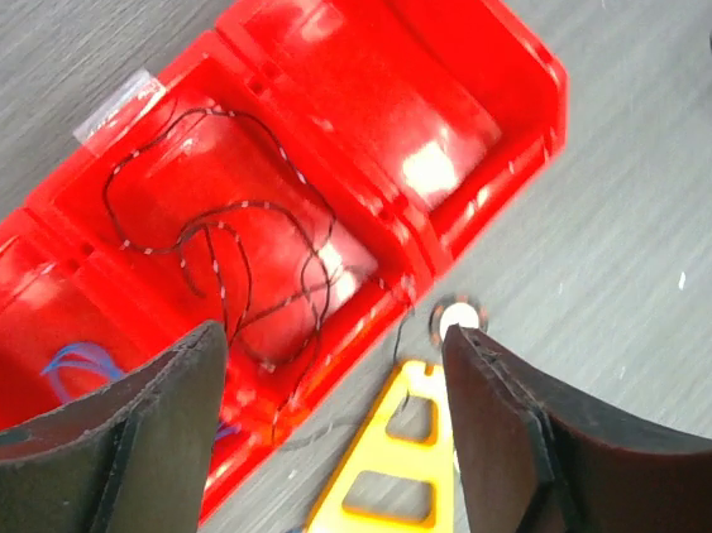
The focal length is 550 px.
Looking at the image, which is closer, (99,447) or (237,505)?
(99,447)

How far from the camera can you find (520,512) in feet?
0.290

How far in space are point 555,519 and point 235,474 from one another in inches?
10.17

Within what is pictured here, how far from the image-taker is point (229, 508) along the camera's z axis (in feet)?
1.129

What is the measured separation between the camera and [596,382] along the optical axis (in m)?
0.386

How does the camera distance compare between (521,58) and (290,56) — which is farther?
(290,56)

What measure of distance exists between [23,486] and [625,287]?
1.320 feet

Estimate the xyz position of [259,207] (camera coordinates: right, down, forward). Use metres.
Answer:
(-0.060, -0.037, 0.340)

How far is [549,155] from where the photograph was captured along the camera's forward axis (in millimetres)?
335

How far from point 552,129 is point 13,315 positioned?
33.5cm

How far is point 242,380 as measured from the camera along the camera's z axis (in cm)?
26.8

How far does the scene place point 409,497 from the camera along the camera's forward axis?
363 mm

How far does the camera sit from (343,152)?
0.270 m

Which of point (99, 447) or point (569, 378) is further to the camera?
point (569, 378)

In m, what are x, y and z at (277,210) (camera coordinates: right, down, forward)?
(-0.049, -0.035, 0.342)

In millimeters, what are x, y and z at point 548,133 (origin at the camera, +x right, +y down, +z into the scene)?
(114, -79, 324)

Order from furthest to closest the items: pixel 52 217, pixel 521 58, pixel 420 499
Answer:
1. pixel 420 499
2. pixel 521 58
3. pixel 52 217

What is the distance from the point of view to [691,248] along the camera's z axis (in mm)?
396

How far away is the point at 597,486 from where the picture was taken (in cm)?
6.3

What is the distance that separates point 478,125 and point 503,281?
0.346ft

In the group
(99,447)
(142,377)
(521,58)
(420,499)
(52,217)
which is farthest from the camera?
(420,499)

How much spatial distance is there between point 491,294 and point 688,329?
0.156m

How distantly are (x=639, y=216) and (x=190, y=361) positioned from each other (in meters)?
0.367
